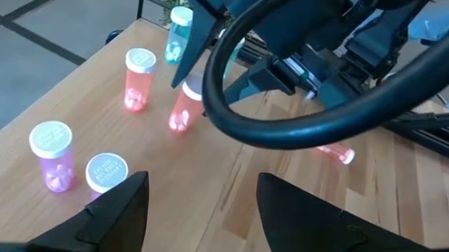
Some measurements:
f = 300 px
What is the remaining forward travel for the fingers to reach the pink bottle near (140,57)?
A: 11.6 cm
B: 17.2 cm
C: 7.9 cm
D: 25.5 cm
B: 17.2 cm
Where does the pink bottle near (140,57) lie vertically with respect to the gripper's line of approach, according to the wrist camera?
A: 3.2 cm up
B: 3.2 cm down
A: 3.2 cm up
What advance is still needed to bring the fingertips level with the white cap near (51,134)?
A: 8.5 cm
B: 3.3 cm
C: 5.3 cm
A: 8.5 cm
How far left or right should I steer the arm to line up with the pink bottle near (140,57)?
A: 4.7 cm to the right
B: 4.7 cm to the left
B: 4.7 cm to the left
